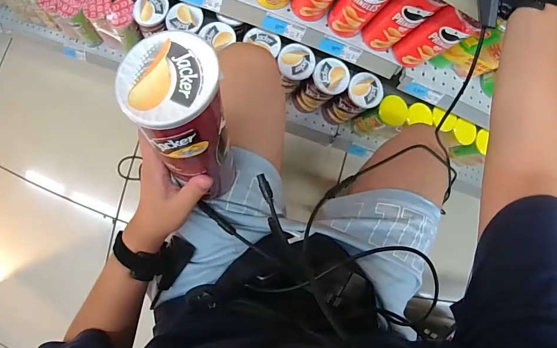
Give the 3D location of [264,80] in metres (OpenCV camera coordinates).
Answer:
(-0.022, -0.133, 0.506)

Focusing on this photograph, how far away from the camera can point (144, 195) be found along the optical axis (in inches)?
15.19

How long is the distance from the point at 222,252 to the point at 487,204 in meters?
0.320

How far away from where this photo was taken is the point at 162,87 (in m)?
0.247

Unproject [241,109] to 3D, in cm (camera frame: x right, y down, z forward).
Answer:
(-5.1, -8.6, 48.3)

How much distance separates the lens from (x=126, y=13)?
68.4cm

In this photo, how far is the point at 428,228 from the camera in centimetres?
53.9

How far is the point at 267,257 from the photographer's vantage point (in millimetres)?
435

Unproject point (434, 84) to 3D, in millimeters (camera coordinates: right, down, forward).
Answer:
(311, -179, 665)

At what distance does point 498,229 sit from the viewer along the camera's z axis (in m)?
0.275

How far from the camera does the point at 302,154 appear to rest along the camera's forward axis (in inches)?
40.76

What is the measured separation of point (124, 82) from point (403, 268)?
1.496 feet

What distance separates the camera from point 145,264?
1.305 ft

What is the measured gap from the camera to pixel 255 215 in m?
0.475
